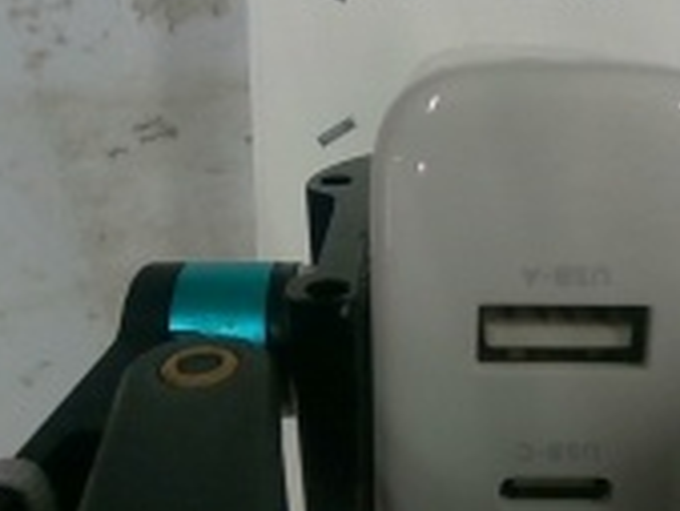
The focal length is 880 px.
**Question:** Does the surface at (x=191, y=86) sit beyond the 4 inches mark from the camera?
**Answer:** Yes

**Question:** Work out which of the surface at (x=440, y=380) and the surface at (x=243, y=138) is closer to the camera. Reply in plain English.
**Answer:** Of the surface at (x=440, y=380) and the surface at (x=243, y=138), the one in front from the camera's view is the surface at (x=440, y=380).

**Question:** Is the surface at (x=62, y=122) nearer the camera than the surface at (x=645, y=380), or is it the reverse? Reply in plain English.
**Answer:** Comparing how far the surface at (x=62, y=122) and the surface at (x=645, y=380) are from the camera, the nearer is the surface at (x=645, y=380).

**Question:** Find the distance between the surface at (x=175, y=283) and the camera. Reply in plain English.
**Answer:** From the viewpoint of this photo, the surface at (x=175, y=283) is 3.8 inches away.

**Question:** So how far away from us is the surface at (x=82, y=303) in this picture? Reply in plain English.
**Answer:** In camera coordinates, the surface at (x=82, y=303) has a depth of 7.8 inches.

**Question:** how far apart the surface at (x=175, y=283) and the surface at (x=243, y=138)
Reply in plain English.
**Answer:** The direct distance between the surface at (x=175, y=283) and the surface at (x=243, y=138) works out to 4.3 inches.

